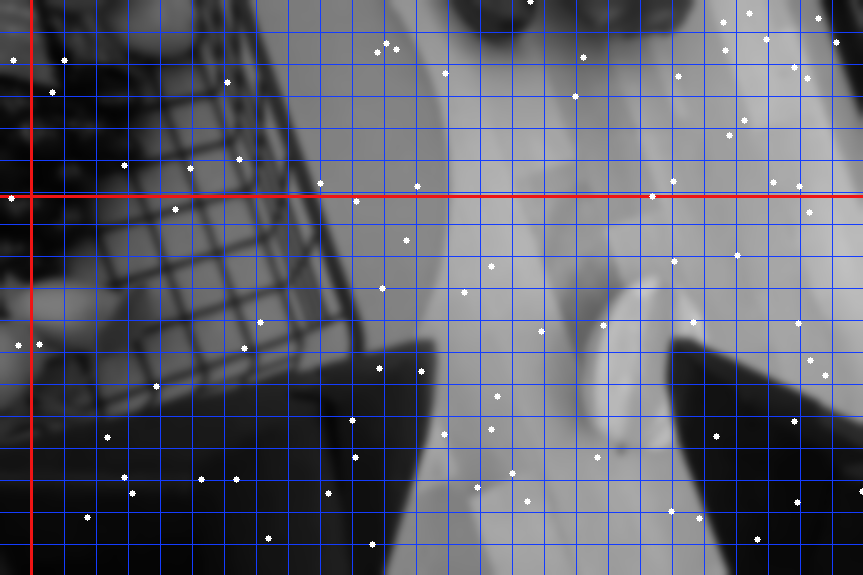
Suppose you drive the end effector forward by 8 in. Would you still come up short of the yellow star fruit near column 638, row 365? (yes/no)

No

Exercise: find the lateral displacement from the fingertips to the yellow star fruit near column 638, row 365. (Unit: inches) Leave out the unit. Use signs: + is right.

2.8

